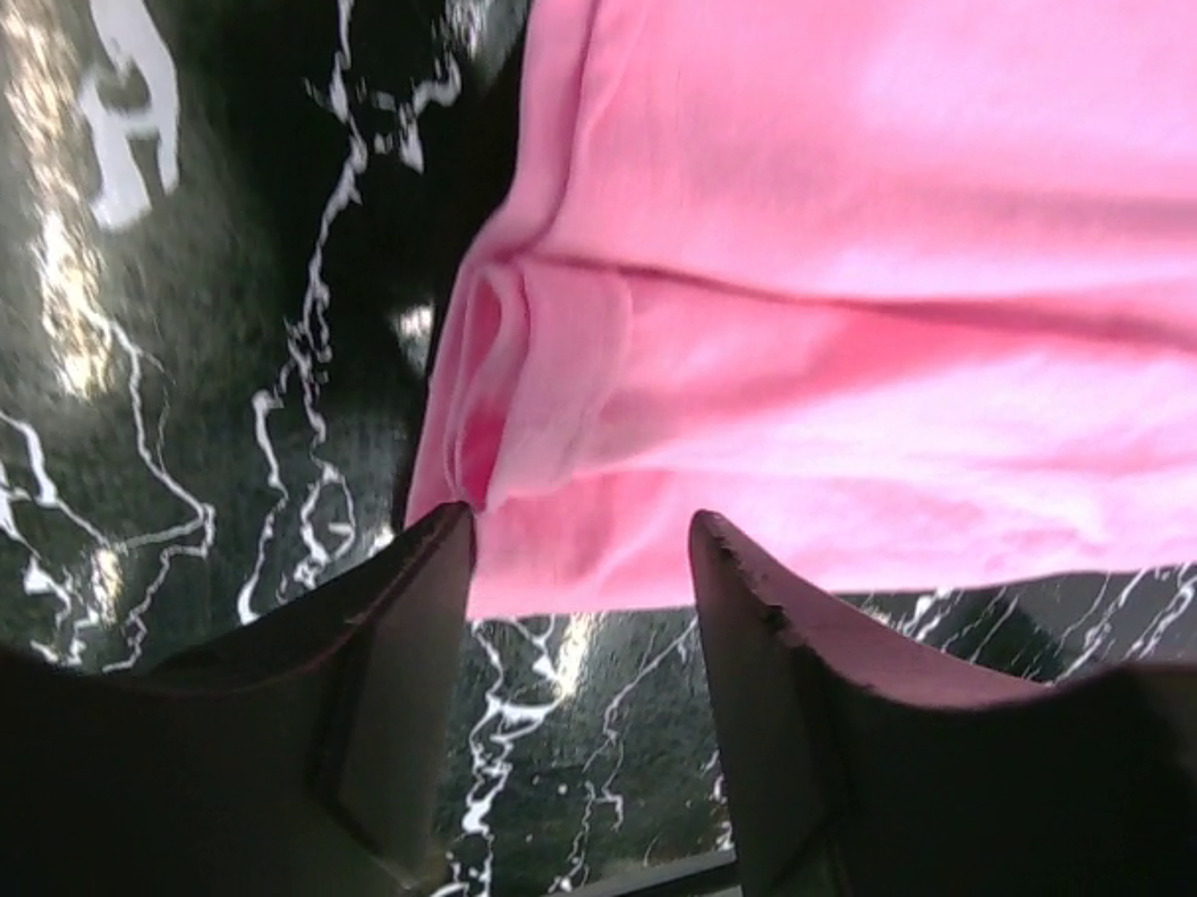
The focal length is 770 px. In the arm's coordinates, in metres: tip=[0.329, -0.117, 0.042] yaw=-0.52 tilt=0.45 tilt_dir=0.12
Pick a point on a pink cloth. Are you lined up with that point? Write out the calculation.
Pink cloth: pixel (844, 267)
Going straight down, the gripper lands at: (552, 478)
Offset right in the picture: about 0.065 m
Offset up in the picture: about 0.038 m
Picture right, in the arm's axes = (cos(yaw), sin(yaw)) = (cos(-0.52), sin(-0.52)) = (0.868, -0.497)
Picture up, in the arm's axes = (-sin(yaw), cos(yaw)) = (0.497, 0.868)
Move = offset right * picture right + offset up * picture up = 0.065 * (0.868, -0.497) + 0.038 * (0.497, 0.868) = (0.075, 0.001) m
New position = tip + move = (0.329, -0.117) + (0.075, 0.001) = (0.404, -0.116) m
Length of the move = sqrt(0.075^2 + 0.001^2) = 0.075 m
Lined up (within 0.02 m)? 0.075 >= 0.02, so no
